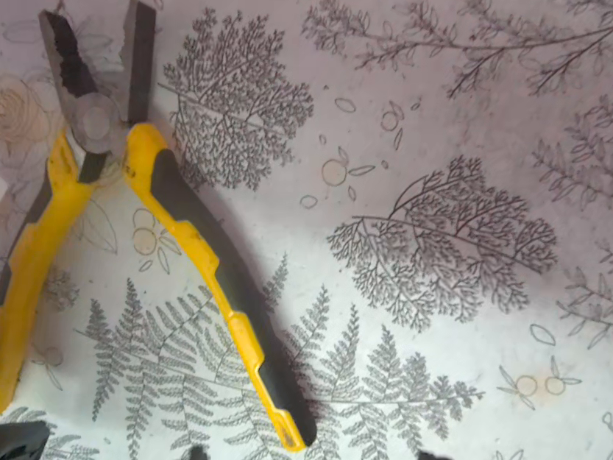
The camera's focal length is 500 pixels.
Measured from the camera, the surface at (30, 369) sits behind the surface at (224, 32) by 3.8 cm.
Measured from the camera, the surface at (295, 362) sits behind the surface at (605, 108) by 3.5 cm.
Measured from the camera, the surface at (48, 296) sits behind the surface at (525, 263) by 4.5 cm.
